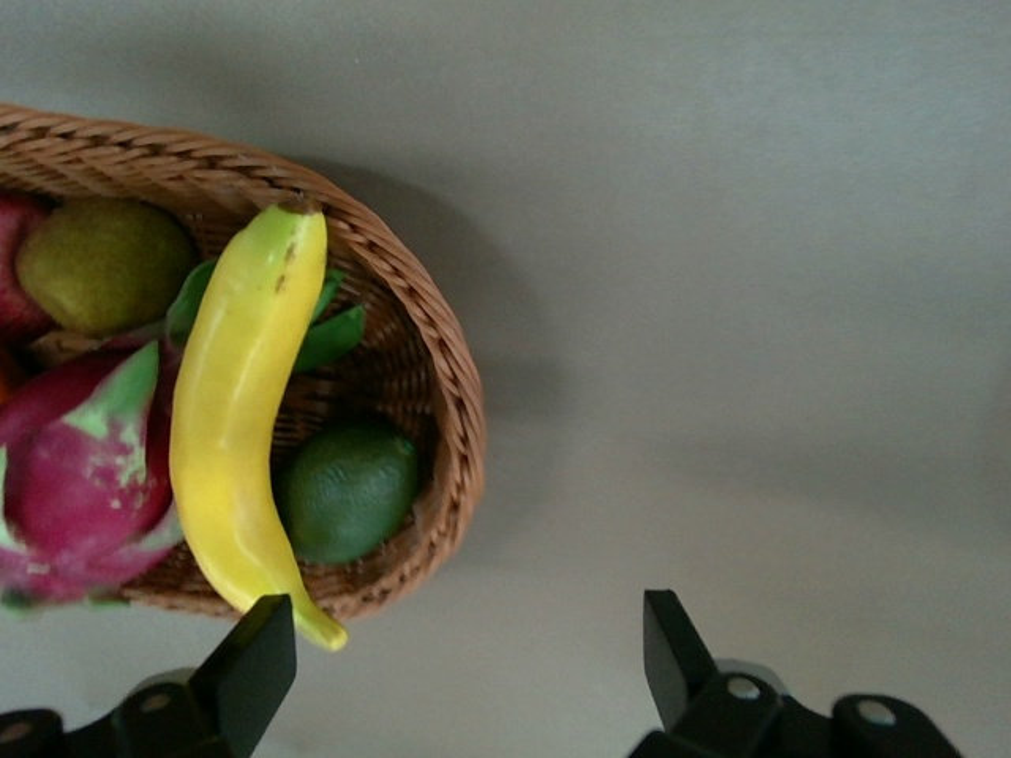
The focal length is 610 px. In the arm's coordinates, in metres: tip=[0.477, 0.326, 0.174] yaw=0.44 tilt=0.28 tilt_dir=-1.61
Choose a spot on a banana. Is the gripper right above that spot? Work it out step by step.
Banana: at (236, 428)
Spot straight below the gripper: (528, 378)
Error right in the picture ≈ -0.109 m
Error up in the picture ≈ 0.011 m, after correcting for the viewing angle (in raw pixels, the point is below the landing spot)
Picture right, in the arm's axes = (cos(yaw), sin(yaw)) = (cos(0.44), sin(0.44)) = (0.905, 0.426)
Picture up, in the arm's axes = (-sin(yaw), cos(yaw)) = (-0.426, 0.905)
Move = error right * picture right + error up * picture up = -0.109 * (0.905, 0.426) + 0.011 * (-0.426, 0.905) = (-0.103, -0.036) m
New position = tip + move = (0.477, 0.326) + (-0.103, -0.036) = (0.374, 0.290) m
Length of the move = sqrt((-0.103)^2 + (-0.036)^2) = 0.109 m
Lined up (within 0.02 m)? 0.109 >= 0.02, so no
